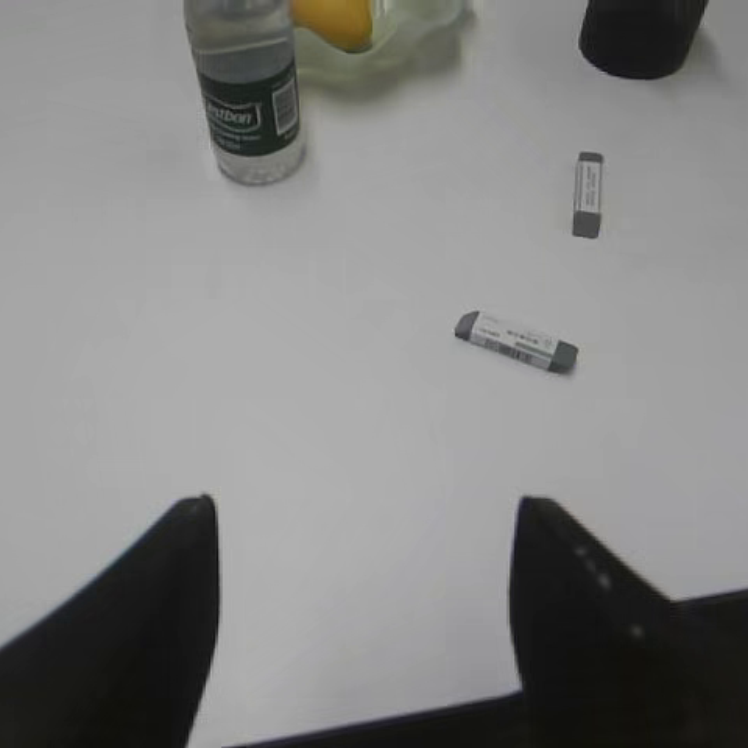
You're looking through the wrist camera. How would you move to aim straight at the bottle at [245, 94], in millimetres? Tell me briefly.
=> Translate 62 millimetres to the left and 53 millimetres up.
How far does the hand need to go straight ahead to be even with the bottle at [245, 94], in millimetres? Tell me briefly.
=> 358 millimetres from the fingertips.
